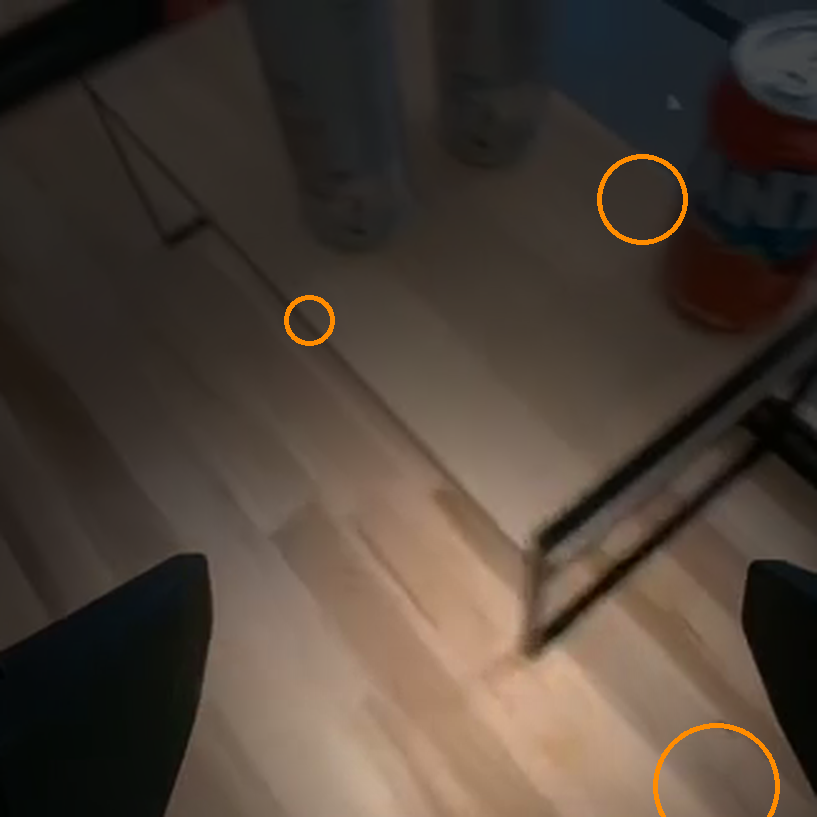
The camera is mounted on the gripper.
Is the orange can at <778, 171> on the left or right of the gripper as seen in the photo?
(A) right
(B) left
A

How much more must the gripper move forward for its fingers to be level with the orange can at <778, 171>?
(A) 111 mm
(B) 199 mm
B

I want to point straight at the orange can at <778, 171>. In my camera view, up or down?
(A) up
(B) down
A

